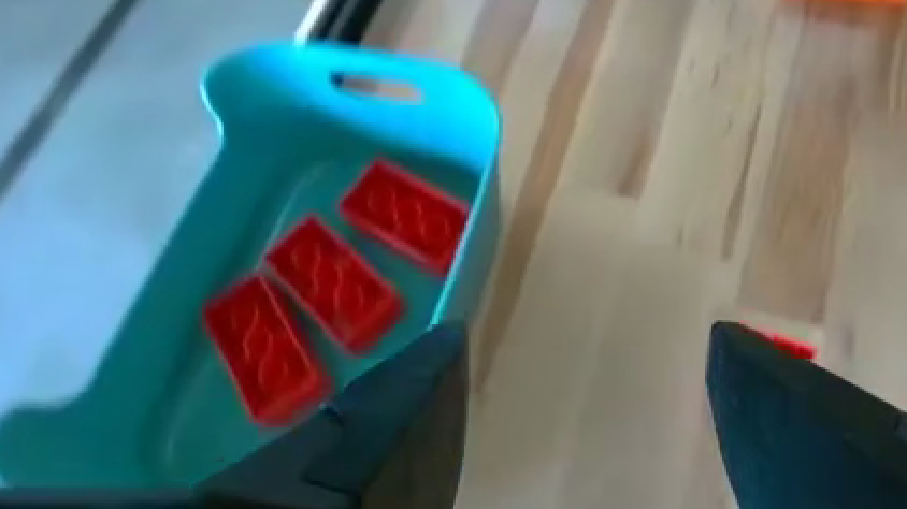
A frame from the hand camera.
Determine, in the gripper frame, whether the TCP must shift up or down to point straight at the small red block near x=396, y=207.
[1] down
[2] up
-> [1]
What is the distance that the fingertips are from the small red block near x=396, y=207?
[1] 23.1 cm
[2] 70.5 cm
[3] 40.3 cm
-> [1]
